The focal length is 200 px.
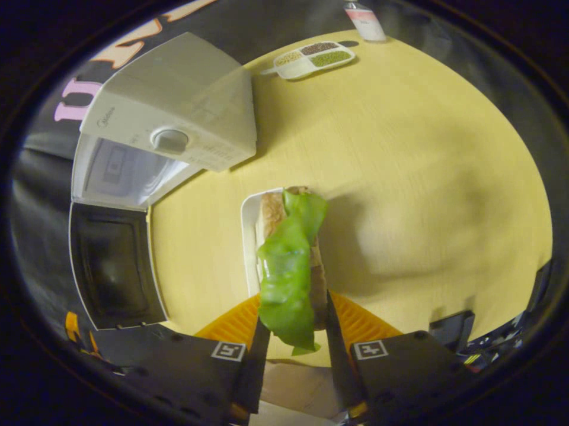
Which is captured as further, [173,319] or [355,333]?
[173,319]

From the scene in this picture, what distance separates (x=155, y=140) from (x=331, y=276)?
27.6 centimetres

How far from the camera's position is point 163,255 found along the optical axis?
39.5 cm

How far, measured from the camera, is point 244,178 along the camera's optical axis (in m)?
0.286

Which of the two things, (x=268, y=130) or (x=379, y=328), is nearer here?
(x=379, y=328)

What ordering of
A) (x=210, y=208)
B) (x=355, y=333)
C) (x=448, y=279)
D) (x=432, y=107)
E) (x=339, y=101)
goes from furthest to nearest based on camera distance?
(x=210, y=208), (x=339, y=101), (x=432, y=107), (x=448, y=279), (x=355, y=333)

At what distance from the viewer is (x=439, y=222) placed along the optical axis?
0.493 ft

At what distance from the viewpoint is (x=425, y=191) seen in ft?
0.531

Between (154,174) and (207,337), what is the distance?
42.9 centimetres

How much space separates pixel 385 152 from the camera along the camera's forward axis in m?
0.189

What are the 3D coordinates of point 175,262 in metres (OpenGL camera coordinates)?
(-0.248, -0.125, -0.362)

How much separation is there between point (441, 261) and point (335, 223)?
0.442 feet

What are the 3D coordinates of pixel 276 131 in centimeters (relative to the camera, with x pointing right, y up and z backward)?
(-1.4, 14.5, -27.0)

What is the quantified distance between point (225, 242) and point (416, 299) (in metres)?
0.280

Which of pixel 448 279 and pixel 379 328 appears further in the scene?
pixel 448 279

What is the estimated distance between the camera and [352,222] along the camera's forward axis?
0.200m

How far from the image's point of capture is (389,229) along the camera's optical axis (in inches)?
7.04

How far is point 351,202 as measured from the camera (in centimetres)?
20.4

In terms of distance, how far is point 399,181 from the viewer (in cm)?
17.9

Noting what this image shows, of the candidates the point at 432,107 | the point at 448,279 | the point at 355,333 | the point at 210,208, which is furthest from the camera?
the point at 210,208

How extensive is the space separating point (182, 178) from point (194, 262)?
0.617 feet

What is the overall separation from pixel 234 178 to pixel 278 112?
0.146m

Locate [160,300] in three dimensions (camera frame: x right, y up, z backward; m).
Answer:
(-0.353, -0.273, -0.388)
